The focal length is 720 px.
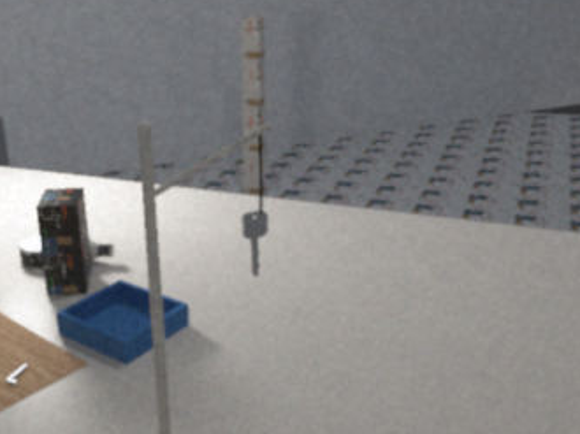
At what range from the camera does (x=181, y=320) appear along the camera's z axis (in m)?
1.041

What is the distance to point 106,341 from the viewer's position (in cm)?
96.3

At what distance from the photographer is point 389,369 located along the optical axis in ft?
3.182

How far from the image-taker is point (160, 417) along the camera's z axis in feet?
1.839

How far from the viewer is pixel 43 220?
1084mm

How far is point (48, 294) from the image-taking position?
44.51 inches
